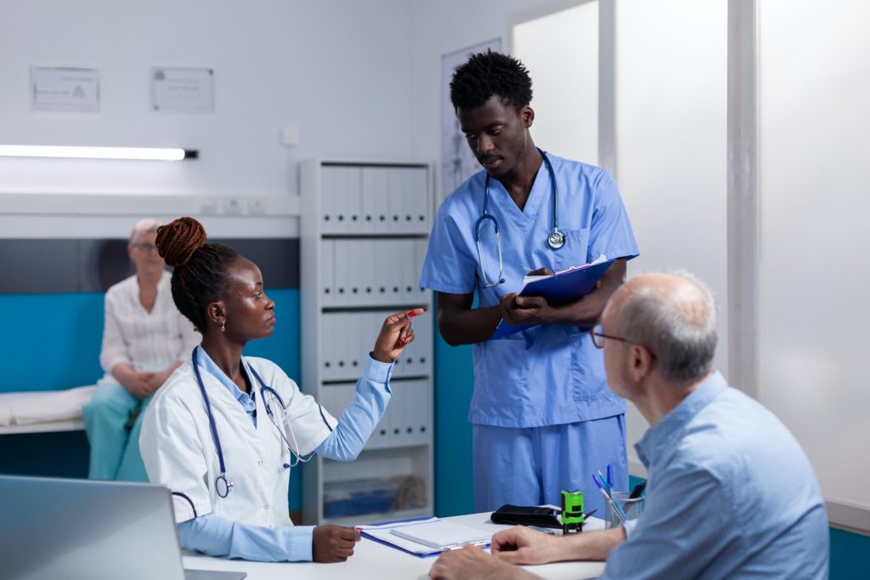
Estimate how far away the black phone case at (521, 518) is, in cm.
190.7
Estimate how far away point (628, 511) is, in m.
1.747
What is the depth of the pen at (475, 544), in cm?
174.9
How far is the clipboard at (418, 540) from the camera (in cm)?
180.5
